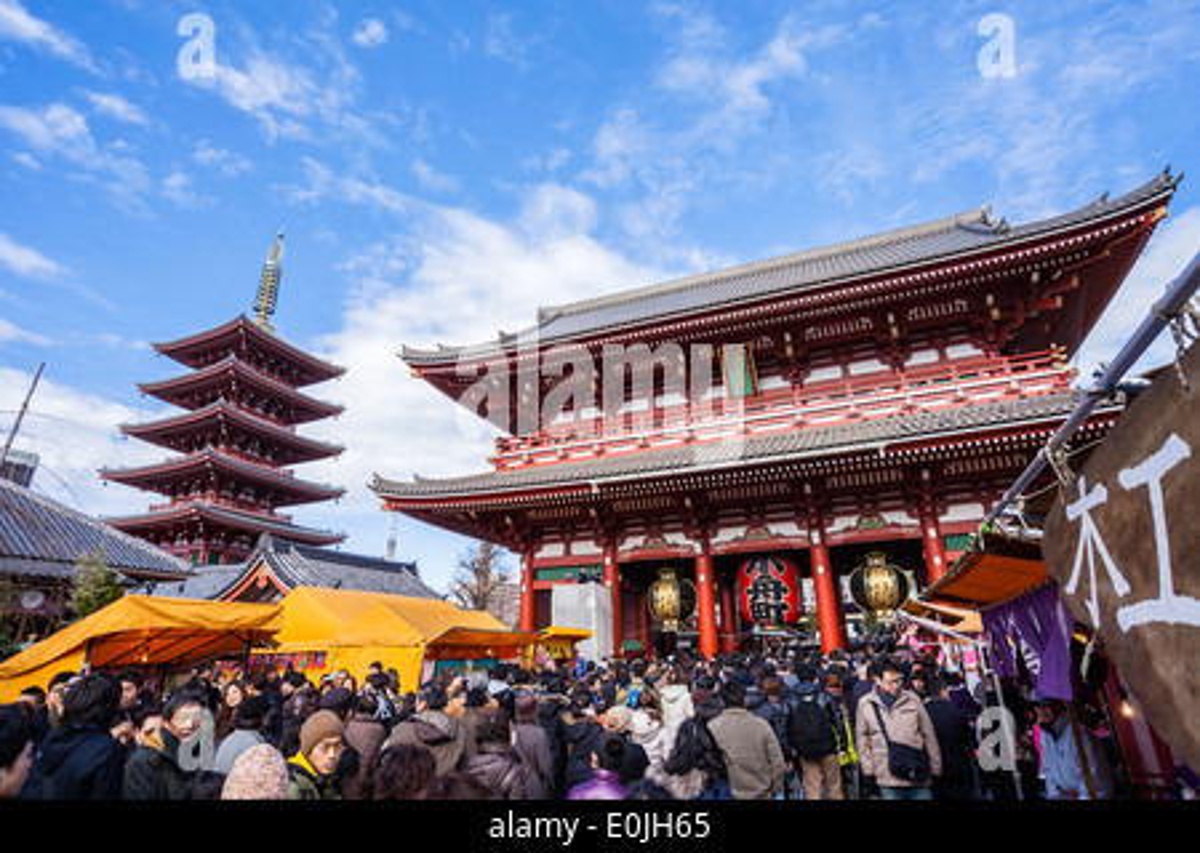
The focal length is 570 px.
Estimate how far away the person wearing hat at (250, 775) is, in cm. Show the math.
Endpoints: (222, 785), (289, 785)
Actual span ≈ 29.1 cm
Span in the image = 289 - 222 = 67 px
Depth = focal length × actual span / span in the image = 570 × 29.1 / 67 = 247.6 cm
